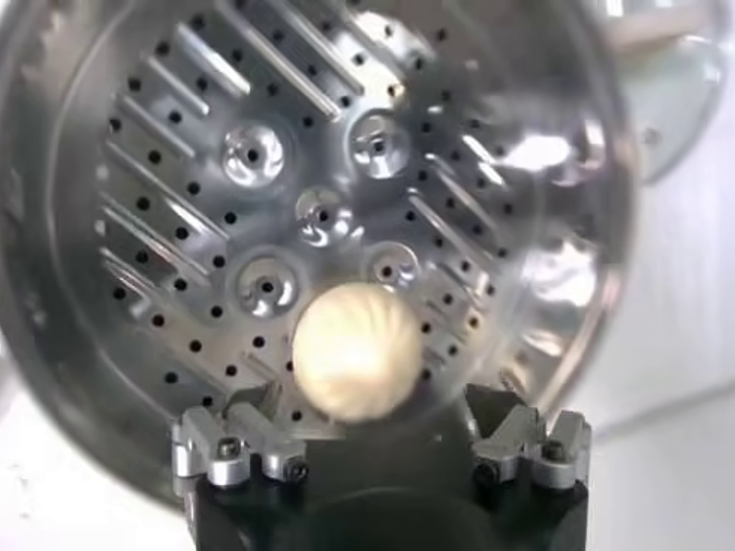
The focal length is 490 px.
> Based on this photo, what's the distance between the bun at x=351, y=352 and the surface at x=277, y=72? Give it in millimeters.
approximately 161 mm
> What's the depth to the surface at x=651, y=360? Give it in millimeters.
approximately 582 mm
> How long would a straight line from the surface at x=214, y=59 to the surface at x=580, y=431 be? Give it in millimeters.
approximately 249 mm
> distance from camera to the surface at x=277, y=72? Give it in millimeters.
approximately 273 mm
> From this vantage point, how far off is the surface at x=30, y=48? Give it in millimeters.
approximately 190 mm
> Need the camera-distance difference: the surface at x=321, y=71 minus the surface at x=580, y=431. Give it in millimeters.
approximately 114 mm
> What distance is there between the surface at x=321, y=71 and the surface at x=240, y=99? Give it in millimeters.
approximately 49 mm
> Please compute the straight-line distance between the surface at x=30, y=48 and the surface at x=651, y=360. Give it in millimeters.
approximately 639 mm
